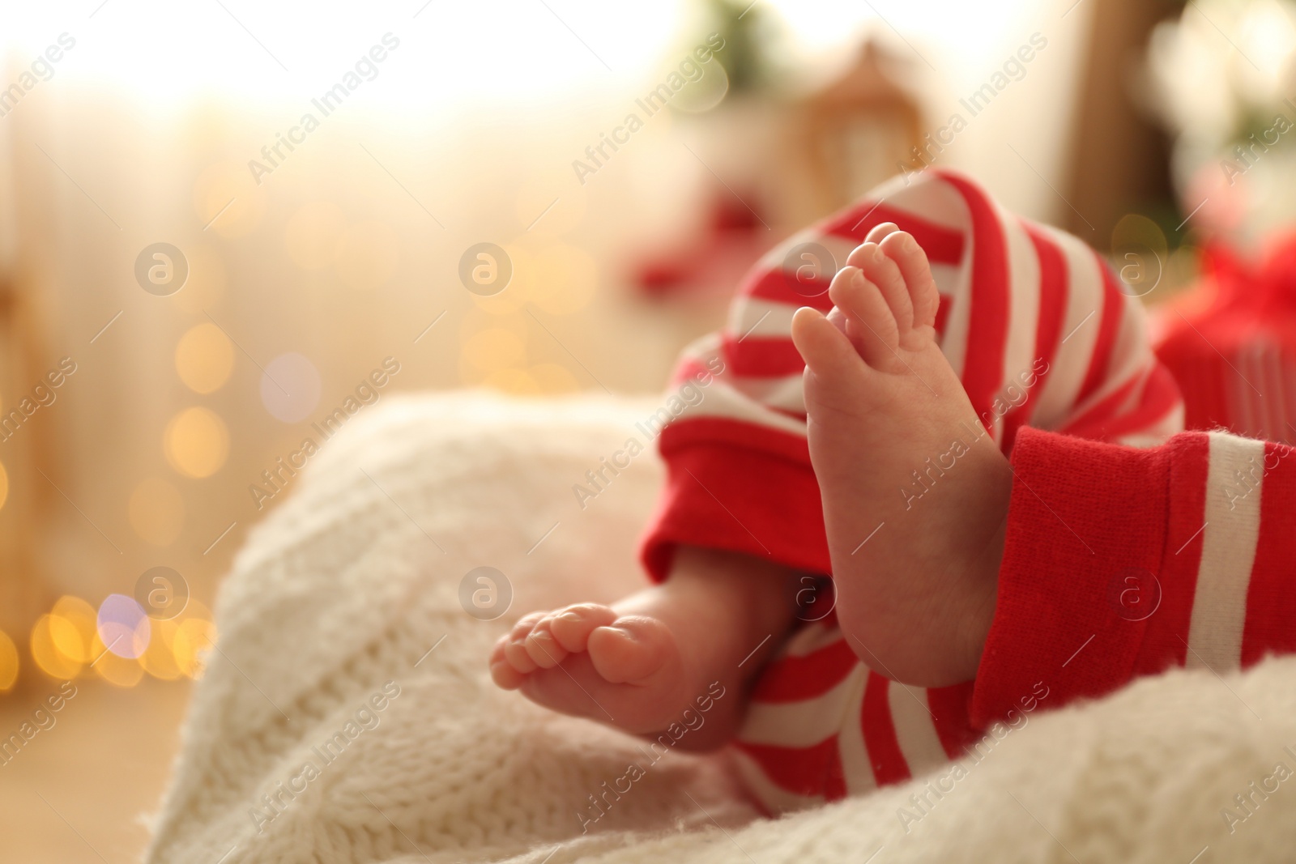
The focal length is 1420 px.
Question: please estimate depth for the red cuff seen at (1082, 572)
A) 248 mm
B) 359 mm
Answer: A

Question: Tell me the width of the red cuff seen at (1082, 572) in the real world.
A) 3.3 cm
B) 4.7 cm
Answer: B

